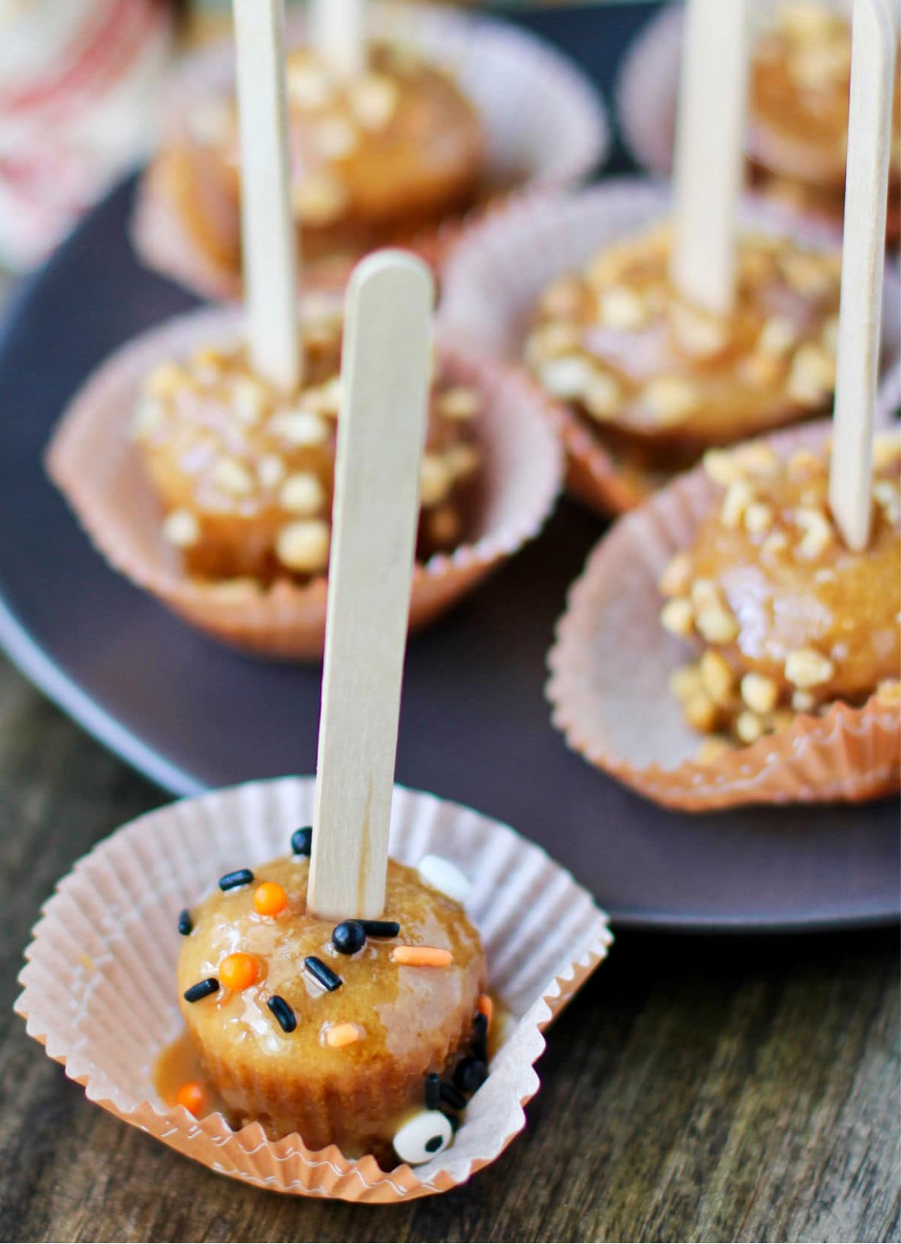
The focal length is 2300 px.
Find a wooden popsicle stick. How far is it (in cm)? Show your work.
Location: (367, 579)
Edges: (342, 914), (392, 251)
Apparent size = √((392 − 342)² + (914 − 251)²) = 665 px
Real size ≈ 7.3 cm
Depth = focal length × real size ÷ apparent size = 2300 × 7.3 ÷ 665 = 25.2 cm
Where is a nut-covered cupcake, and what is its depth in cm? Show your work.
Location: (278, 462)
Edges: (143, 459), (477, 462)
Apparent size = √((477 − 143)² + (462 − 459)²) = 334 px
Real size ≈ 5.0 cm
Depth = focal length × real size ÷ apparent size = 2300 × 5.0 ÷ 334 = 34.4 cm
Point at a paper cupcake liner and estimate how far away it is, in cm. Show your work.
Location: (146, 942)
Edges: (22, 977), (589, 971)
Apparent size = √((589 − 22)² + (977 − 971)²) = 567 px
Real size ≈ 7.1 cm
Depth = focal length × real size ÷ apparent size = 2300 × 7.1 ÷ 567 = 28.8 cm
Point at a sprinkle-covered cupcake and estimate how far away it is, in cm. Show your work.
Location: (338, 1009)
Edges: (183, 947), (486, 1071)
Apparent size = √((486 − 183)² + (1071 − 947)²) = 327 px
Real size ≈ 3.9 cm
Depth = focal length × real size ÷ apparent size = 2300 × 3.9 ÷ 327 = 27.4 cm
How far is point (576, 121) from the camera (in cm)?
44.9
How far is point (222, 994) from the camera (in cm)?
27.2
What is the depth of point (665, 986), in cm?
30.9
